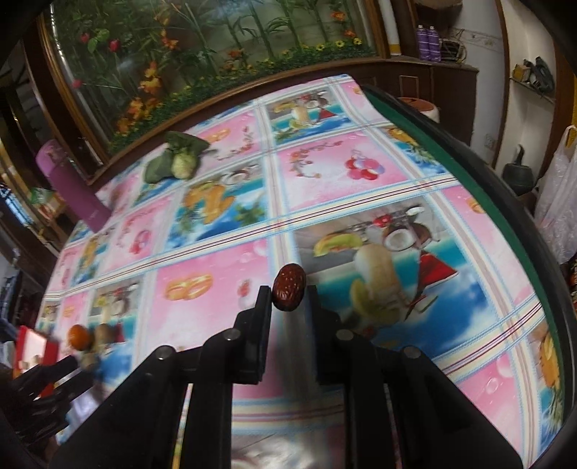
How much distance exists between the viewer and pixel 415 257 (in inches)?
5.53

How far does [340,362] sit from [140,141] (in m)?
1.417

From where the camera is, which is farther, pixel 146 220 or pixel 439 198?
pixel 146 220

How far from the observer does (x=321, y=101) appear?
332mm

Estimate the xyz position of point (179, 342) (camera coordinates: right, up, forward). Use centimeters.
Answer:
(-8.5, -8.3, 14.9)

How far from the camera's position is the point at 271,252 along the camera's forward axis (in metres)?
0.181

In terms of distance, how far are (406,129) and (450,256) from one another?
8.23 inches

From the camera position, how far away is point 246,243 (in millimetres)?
196

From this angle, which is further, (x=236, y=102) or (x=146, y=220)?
(x=236, y=102)

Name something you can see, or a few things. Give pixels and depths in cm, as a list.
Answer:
- dark red date (289, 290): 11.7 cm

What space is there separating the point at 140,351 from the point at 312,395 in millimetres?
154

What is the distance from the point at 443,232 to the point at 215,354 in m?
0.174

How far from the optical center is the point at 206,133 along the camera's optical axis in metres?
0.376

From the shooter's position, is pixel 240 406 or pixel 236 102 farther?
pixel 236 102

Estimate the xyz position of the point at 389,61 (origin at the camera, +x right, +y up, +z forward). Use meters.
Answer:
(0.536, 0.910, 0.780)

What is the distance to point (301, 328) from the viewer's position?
13.5 cm

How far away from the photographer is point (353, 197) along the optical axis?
0.638 ft

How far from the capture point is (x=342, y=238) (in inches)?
6.69
